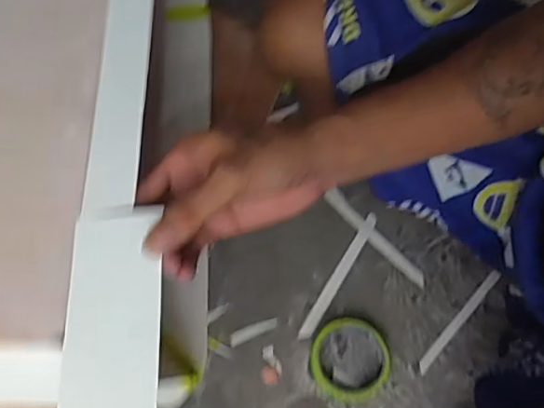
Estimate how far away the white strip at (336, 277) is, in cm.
71.3
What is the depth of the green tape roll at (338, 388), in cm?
66.1
